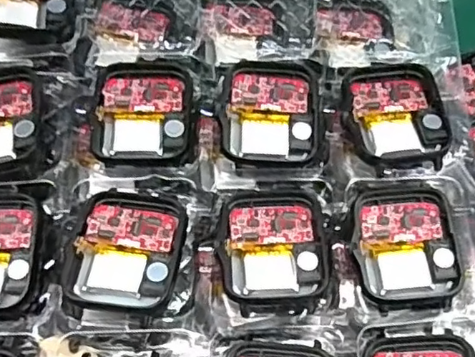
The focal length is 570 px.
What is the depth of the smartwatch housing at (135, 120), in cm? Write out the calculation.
Edge pixels: (95, 113), (191, 113)
Real size ~ 3.8 cm
Size in the image = 191 - 95 = 96 px
Depth = focal length * real size / size in the image = 570 * 3.8 / 96 = 22.6 cm
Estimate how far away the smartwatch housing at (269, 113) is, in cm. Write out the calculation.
Edge pixels: (268, 62), (268, 163)
Real size ~ 3.9 cm
Size in the image = 163 - 62 = 101 px
Depth = focal length * real size / size in the image = 570 * 3.9 / 101 = 22.0 cm
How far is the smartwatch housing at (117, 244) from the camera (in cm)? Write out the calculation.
Edge pixels: (134, 194), (114, 308)
Real size ~ 4.0 cm
Size in the image = sqrt((134 - 114)**2 + (308 - 194)**2) = 116 px
Depth = focal length * real size / size in the image = 570 * 4.0 / 116 = 19.7 cm
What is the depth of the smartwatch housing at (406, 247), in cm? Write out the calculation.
Edge pixels: (405, 187), (405, 307)
Real size ~ 4.4 cm
Size in the image = 307 - 187 = 120 px
Depth = focal length * real size / size in the image = 570 * 4.4 / 120 = 20.9 cm
